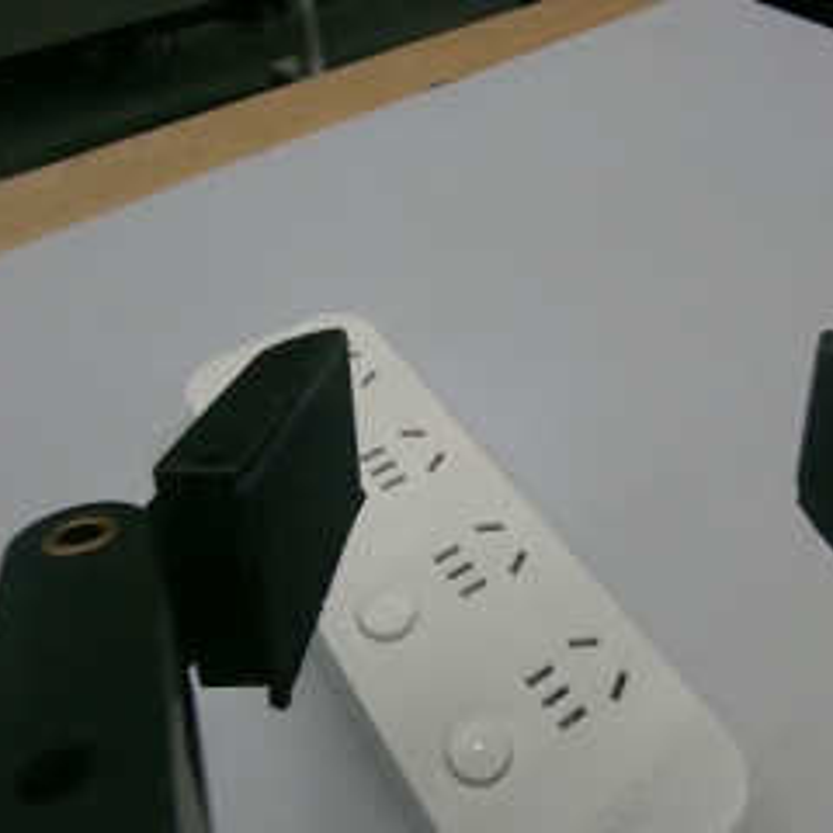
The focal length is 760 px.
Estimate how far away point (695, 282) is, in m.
0.345
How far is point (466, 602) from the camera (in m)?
0.196
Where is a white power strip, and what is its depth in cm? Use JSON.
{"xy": [546, 734], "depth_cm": 17.4}
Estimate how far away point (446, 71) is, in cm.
51.2
